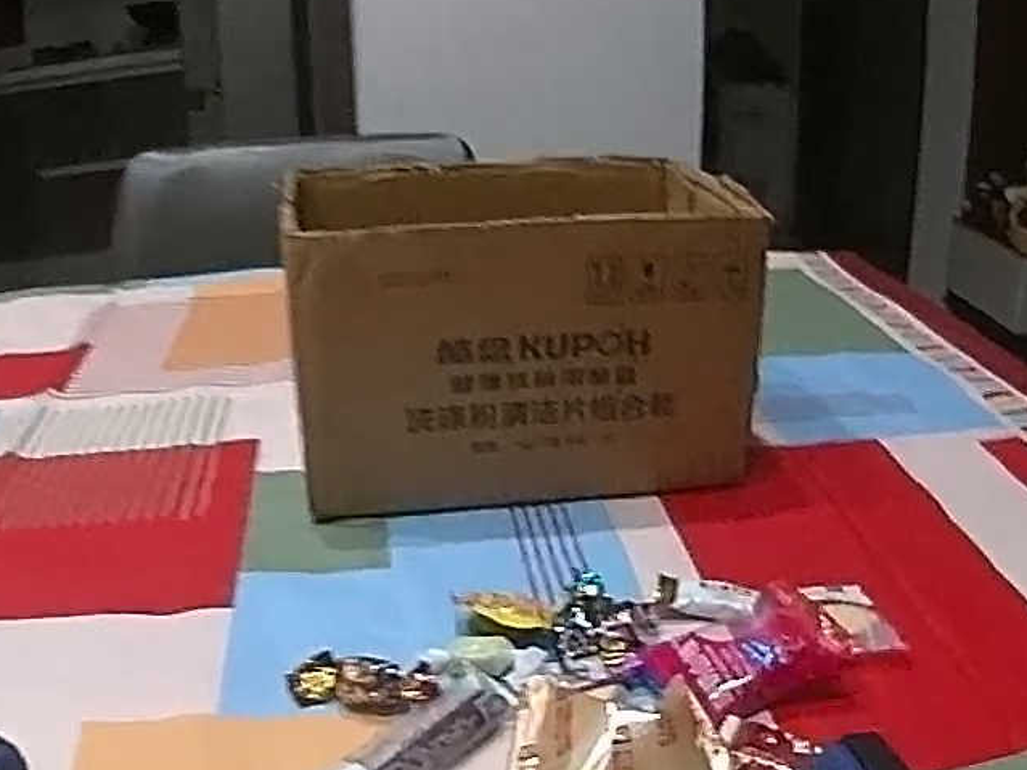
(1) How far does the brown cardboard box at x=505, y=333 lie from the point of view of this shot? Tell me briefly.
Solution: From the lens, the brown cardboard box at x=505, y=333 is about 0.456 m away.
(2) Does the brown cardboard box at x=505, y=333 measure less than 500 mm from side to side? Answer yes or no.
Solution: Yes
